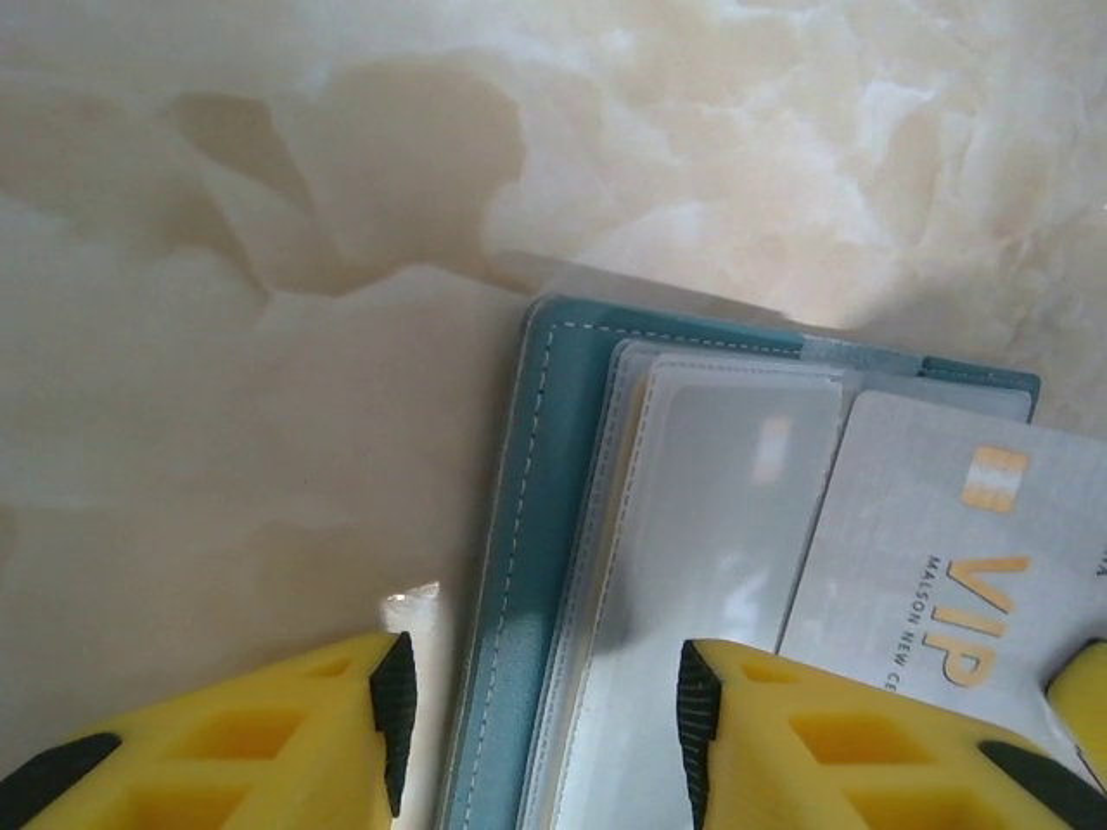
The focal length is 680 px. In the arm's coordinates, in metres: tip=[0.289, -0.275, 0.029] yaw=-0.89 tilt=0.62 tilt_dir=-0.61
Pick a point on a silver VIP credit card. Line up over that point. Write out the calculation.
Silver VIP credit card: at (934, 536)
Going straight down, the gripper lands at: (522, 645)
Offset right in the picture ≈ 0.076 m
Offset up in the picture ≈ 0.004 m
Picture right, in the arm's axes = (cos(yaw), sin(yaw)) = (cos(-0.89), sin(-0.89)) = (0.629, -0.777)
Picture up, in the arm's axes = (-sin(yaw), cos(yaw)) = (0.777, 0.629)
Move = offset right × picture right + offset up × picture up = 0.076 × (0.629, -0.777) + 0.004 × (0.777, 0.629) = (0.051, -0.057) m
New position = tip + move = (0.289, -0.275) + (0.051, -0.057) = (0.340, -0.332) m
Distance to move = √(0.051² + (-0.057)²) = 0.076 m
Already lined up (within 0.02 m)? 0.076 ≥ 0.02, so no
